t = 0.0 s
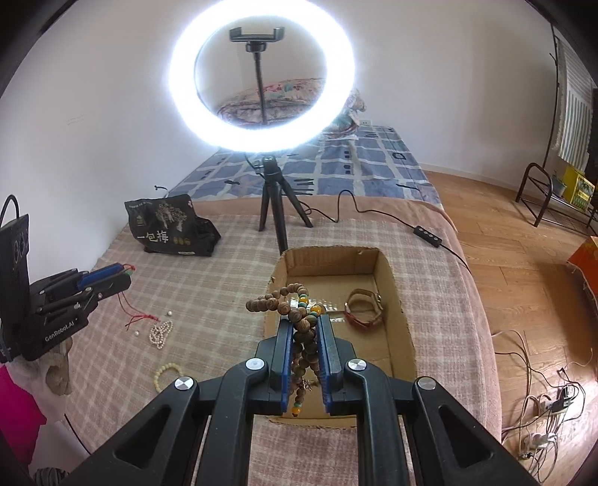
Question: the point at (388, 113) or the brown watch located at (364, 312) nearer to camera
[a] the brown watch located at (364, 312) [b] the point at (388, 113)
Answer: [a] the brown watch located at (364, 312)

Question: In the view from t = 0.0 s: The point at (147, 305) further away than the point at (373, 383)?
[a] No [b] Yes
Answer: [b] Yes

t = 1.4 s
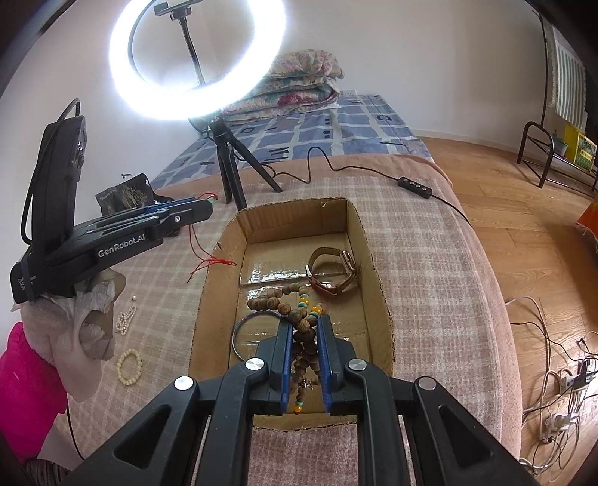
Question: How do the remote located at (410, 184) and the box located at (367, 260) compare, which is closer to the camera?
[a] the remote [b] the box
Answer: [b] the box

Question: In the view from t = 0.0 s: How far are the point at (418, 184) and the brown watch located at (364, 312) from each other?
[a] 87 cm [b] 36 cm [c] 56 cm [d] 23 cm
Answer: [c] 56 cm

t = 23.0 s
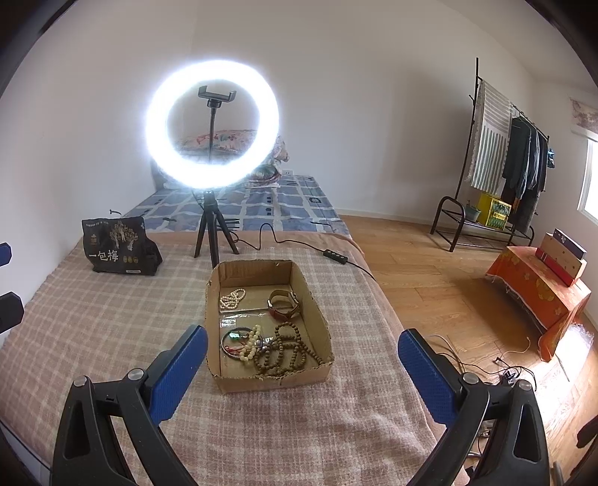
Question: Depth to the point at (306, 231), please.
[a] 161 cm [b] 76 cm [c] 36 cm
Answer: [b] 76 cm

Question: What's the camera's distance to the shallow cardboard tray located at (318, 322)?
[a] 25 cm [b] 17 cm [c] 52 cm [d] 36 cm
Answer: [d] 36 cm

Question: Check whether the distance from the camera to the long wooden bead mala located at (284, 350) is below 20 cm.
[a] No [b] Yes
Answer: [a] No

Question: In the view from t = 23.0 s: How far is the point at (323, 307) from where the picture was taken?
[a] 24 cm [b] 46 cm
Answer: [b] 46 cm

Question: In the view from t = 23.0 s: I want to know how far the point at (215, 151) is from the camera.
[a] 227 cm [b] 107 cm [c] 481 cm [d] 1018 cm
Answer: [b] 107 cm

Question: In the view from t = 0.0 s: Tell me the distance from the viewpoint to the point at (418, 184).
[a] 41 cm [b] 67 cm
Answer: [b] 67 cm

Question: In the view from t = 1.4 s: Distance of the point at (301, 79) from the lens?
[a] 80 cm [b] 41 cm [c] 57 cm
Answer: [a] 80 cm

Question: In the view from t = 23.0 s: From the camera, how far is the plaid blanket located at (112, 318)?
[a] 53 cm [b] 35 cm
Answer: [b] 35 cm

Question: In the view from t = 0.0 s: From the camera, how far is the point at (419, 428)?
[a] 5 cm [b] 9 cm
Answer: [a] 5 cm

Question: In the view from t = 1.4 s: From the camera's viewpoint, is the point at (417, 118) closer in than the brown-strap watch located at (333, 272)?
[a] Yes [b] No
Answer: [b] No

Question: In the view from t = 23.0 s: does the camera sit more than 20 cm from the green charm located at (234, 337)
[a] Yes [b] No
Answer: [a] Yes

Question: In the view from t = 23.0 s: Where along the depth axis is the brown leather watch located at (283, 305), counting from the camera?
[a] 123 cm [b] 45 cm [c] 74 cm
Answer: [b] 45 cm

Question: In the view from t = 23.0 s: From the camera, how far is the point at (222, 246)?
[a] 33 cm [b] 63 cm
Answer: [b] 63 cm

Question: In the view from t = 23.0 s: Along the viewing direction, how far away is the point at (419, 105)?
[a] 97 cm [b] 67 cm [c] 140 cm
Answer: [c] 140 cm

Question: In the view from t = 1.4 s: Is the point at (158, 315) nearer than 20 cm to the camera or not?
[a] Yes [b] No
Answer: [b] No

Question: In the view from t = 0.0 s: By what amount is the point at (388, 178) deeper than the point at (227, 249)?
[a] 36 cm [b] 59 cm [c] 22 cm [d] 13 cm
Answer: [c] 22 cm

